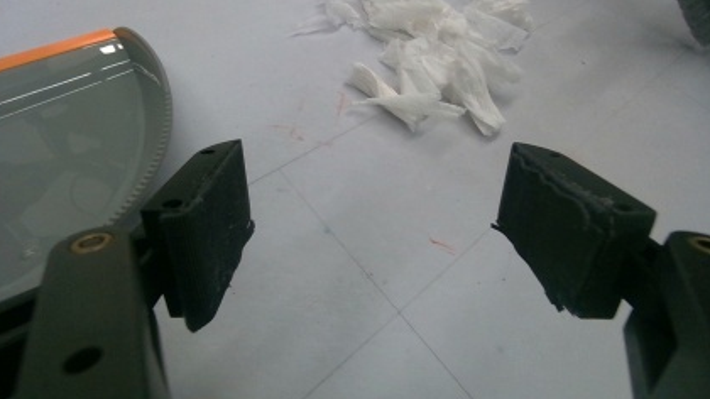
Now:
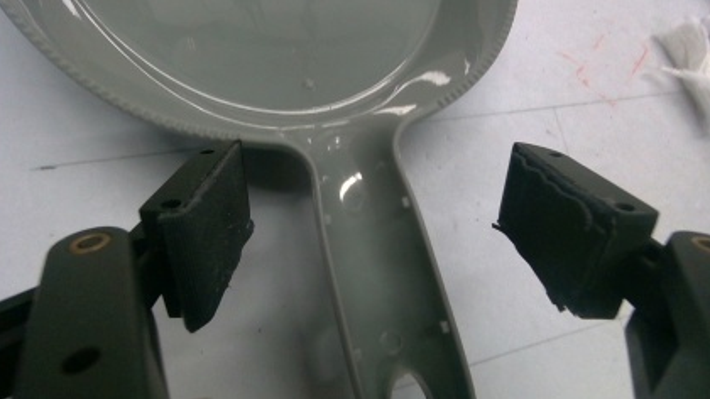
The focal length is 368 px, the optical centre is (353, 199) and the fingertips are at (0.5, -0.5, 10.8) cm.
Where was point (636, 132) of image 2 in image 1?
[357, 157]
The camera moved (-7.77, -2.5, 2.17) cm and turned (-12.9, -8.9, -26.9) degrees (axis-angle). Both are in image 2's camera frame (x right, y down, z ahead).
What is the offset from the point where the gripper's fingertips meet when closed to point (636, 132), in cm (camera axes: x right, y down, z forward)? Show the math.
Same point in image 1: (357, 157)
Lens distortion: small
Corrected for the turn = (357, 157) rotated by (12.9, 8.9, 26.9) degrees = (455, 92)
Disparity in x = 455 - 636 = -181 px
Pixels from centre = 455 - 353 = 102 px
Depth = (focal length * move right - pixels from centre * move ahead) / disparity = (368 * (-7.77) - 102 * 2.17) / (-181) = (-2859.36 - 221.34) / (-181) = -3080.7 / (-181) = 17.0 cm
Right of the camera = (x - centre x) * depth / focal length = (636 - 353) * 17.0 / 368 = 13.1 cm
Down from the camera = (y - centre y) * depth / focal length = (132 - 199) * 17.0 / 368 = -3.1 cm
From the fingertips = (right, down, depth) - fingertips = (13.1, -3.1, 17.0) - (0.5, -0.5, 10.8) = (12.6, -2.6, 6.2) cm
If I closed now, would that point be between the fingertips? no
